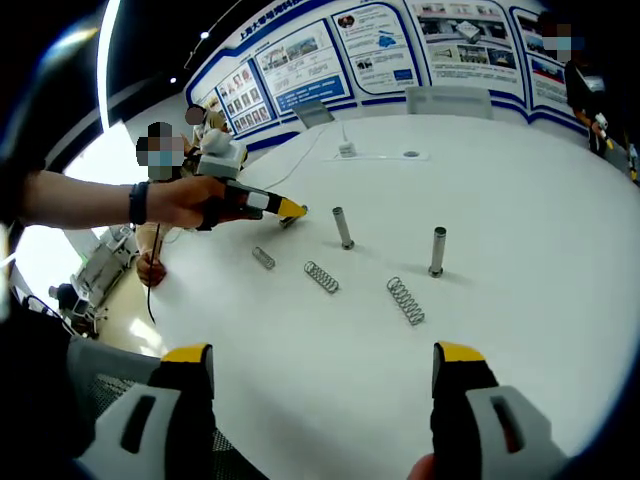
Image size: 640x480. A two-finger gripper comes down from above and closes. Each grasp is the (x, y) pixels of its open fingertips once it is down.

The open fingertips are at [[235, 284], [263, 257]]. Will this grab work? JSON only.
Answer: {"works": false, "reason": "finger_hits_object"}

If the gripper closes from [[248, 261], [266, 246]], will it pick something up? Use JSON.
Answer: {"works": true}

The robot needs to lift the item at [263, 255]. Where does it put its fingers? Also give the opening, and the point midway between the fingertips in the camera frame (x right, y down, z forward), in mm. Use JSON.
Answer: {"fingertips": [[248, 269], [278, 247]], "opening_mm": 56, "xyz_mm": [-92, 16, 308]}

